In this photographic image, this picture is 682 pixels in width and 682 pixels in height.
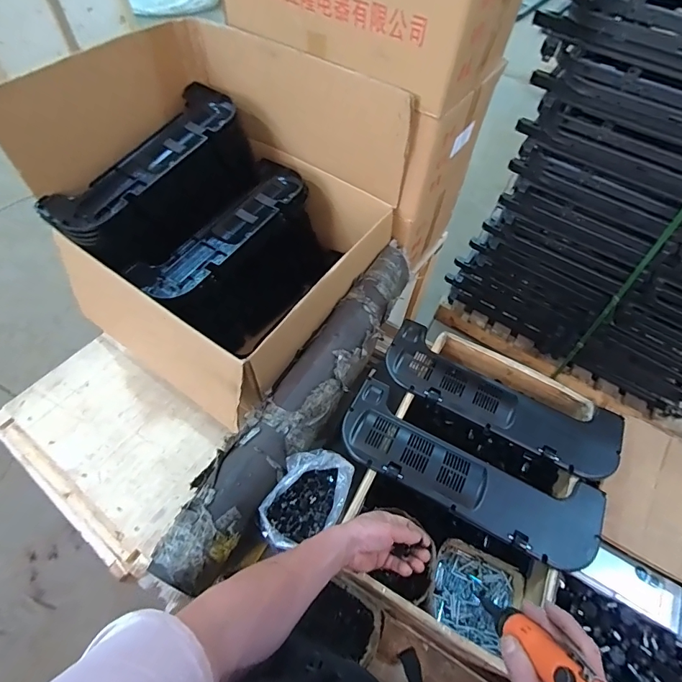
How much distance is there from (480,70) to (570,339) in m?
1.158

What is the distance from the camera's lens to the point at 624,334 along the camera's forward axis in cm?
174.0

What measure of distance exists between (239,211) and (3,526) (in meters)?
1.487

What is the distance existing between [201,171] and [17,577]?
145.5 centimetres

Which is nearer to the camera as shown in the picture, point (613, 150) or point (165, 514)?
point (165, 514)

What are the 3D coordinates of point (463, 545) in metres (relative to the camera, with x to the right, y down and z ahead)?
(0.230, 0.383, 0.768)

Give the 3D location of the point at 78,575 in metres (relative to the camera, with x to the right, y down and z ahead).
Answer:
(-0.895, 0.799, 1.396)

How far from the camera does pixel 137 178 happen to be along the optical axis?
887 millimetres

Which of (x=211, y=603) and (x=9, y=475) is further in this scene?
(x=9, y=475)

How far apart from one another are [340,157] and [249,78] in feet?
0.885

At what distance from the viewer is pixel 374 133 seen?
0.898 metres

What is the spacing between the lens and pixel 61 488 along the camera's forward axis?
89.7 cm

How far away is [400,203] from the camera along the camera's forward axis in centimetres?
98.5

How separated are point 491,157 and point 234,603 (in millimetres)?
2229

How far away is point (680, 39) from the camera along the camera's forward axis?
3.032ft

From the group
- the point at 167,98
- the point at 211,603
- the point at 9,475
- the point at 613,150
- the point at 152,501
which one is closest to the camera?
the point at 211,603

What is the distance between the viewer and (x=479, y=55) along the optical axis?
80.1 cm

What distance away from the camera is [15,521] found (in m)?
1.527

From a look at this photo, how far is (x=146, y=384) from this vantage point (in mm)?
1040

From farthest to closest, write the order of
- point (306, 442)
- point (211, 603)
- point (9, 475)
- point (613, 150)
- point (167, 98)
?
point (9, 475), point (613, 150), point (167, 98), point (306, 442), point (211, 603)

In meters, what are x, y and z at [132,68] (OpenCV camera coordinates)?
(-0.456, -0.595, 0.896)

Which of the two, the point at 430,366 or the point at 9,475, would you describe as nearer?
the point at 430,366

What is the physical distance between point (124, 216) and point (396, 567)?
2.777 ft
